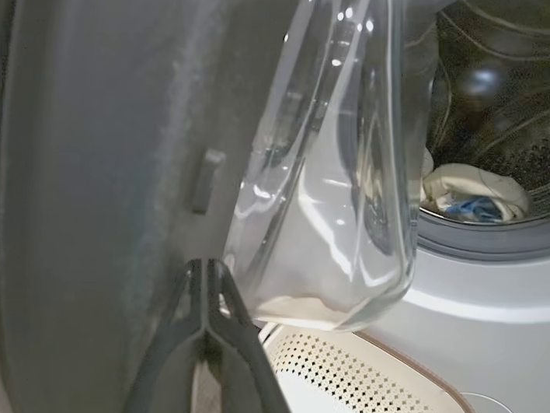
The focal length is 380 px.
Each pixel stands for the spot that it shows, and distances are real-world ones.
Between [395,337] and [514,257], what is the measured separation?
0.197 meters

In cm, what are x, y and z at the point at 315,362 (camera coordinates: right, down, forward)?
(6.6, 26.2, 65.0)

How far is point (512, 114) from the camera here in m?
0.708

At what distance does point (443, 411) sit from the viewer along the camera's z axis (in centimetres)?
56.2

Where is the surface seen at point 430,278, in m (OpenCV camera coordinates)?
(0.206, 0.098, 0.553)

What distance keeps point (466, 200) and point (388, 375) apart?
27.9 cm

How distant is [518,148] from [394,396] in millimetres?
467

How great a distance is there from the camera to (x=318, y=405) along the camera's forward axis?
0.643 meters

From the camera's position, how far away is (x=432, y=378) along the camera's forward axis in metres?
0.572

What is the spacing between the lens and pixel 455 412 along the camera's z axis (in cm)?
54.8

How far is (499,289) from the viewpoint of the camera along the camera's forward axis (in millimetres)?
523

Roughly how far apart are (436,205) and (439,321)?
0.162 meters

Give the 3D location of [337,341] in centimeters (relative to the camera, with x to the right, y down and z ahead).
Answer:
(9.6, 21.3, 61.7)

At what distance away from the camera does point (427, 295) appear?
56.1cm

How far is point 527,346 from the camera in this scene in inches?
20.51

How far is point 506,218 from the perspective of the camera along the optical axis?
565 millimetres
